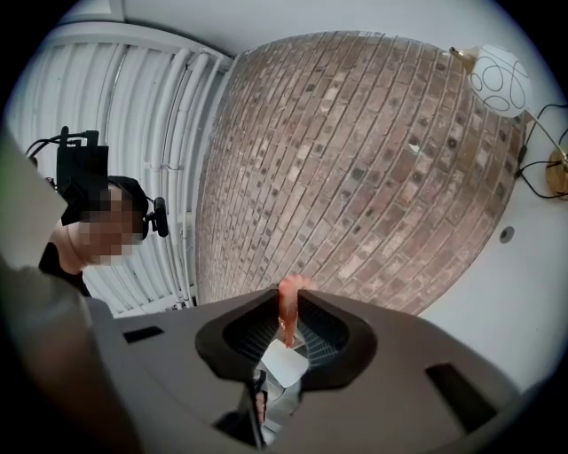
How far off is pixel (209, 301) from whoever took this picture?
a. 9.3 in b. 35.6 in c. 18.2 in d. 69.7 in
d
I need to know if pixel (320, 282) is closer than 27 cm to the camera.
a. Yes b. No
b
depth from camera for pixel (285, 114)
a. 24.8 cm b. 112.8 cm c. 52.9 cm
c
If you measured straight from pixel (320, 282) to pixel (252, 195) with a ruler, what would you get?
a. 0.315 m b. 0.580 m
b
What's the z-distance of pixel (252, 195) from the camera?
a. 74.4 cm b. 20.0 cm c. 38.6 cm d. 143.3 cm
a
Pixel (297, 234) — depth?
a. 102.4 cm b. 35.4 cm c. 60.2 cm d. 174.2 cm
c
